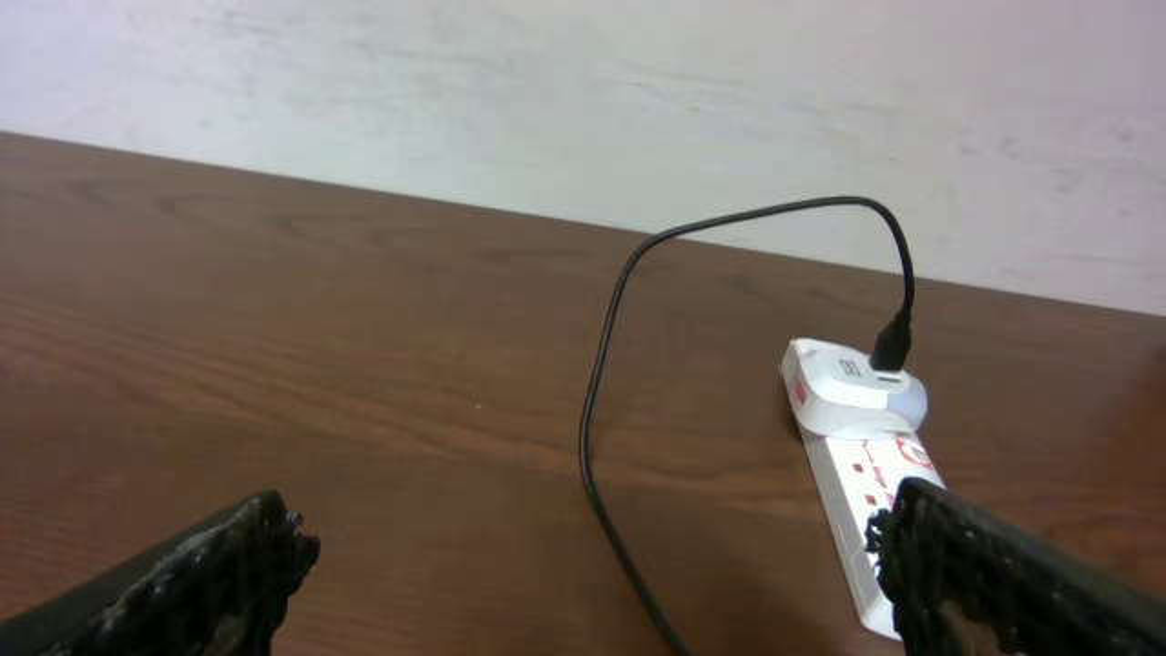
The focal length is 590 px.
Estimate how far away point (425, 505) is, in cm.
29.1
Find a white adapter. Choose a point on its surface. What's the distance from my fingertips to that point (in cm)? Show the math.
Where the fingertips would meet: pixel (576, 542), depth ≈ 9.5 cm
White adapter: pixel (860, 407), depth ≈ 32.9 cm
Forward = object depth − fingertip depth = 32.9 − 9.5 = 23.4 cm
Right of the fingertips ≈ 15.8 cm
Down from the fingertips ≈ 1.1 cm
Distance = √(forward² + right² + down²) = √(23.4² + 15.8² + 1.1²) = 28.3 cm
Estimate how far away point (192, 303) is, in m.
0.41
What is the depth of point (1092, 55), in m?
0.49
